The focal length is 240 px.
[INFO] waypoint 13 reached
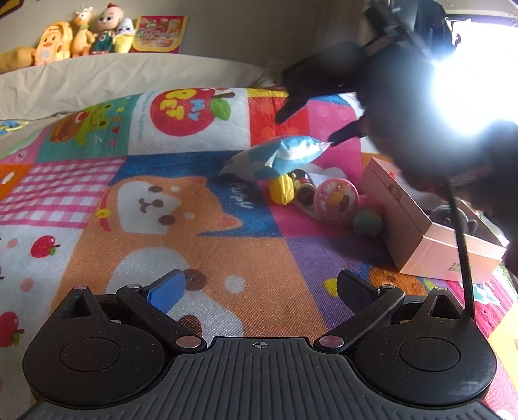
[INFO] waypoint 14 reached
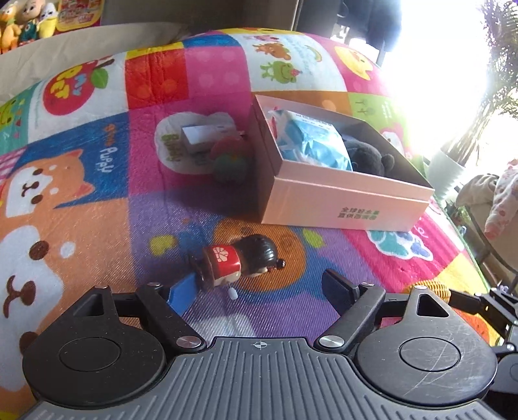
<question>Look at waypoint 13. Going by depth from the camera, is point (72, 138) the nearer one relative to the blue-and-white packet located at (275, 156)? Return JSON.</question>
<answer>{"estimate": false}</answer>
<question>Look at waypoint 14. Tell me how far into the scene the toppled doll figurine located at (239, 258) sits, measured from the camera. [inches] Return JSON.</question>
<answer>{"estimate_in": 6.0}</answer>
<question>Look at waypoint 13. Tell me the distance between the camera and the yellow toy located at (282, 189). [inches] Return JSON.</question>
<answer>{"estimate_in": 11.3}</answer>
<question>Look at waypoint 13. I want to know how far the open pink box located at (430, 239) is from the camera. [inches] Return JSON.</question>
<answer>{"estimate_in": 7.9}</answer>
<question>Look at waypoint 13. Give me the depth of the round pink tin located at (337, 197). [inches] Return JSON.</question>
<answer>{"estimate_in": 11.0}</answer>
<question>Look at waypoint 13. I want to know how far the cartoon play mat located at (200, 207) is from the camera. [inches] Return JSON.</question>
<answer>{"estimate_in": 10.3}</answer>
